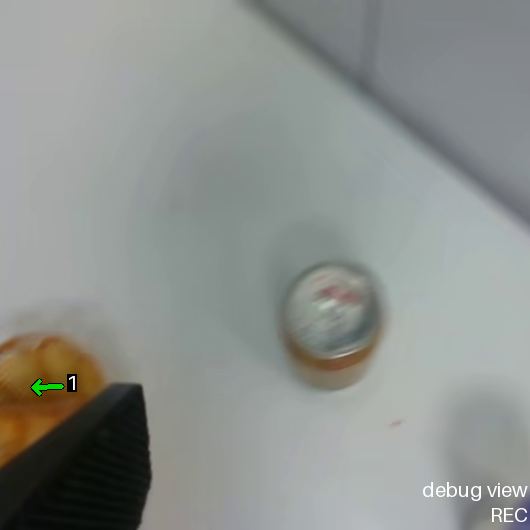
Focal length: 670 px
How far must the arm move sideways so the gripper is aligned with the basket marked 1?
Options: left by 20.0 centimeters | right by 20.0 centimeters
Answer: left by 20.0 centimeters
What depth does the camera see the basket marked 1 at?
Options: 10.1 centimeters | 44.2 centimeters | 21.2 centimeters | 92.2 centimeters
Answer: 44.2 centimeters
